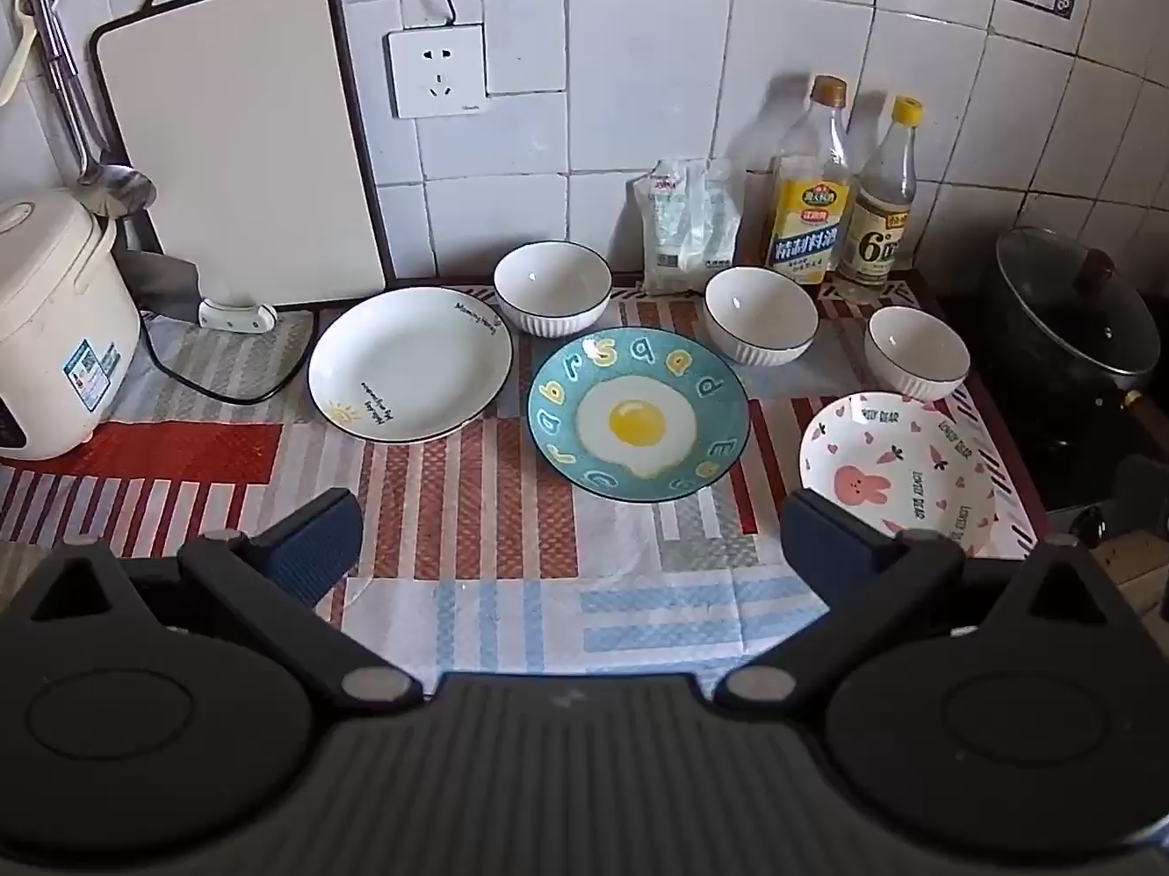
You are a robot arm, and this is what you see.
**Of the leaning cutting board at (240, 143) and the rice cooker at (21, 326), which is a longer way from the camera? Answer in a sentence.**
The leaning cutting board is further away.

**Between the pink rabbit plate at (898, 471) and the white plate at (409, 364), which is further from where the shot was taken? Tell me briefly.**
Farther: the white plate

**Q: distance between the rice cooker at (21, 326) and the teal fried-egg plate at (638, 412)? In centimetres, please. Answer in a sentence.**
They're about 58.7 cm apart.

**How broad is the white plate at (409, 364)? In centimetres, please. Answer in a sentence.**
It measures about 19.6 cm.

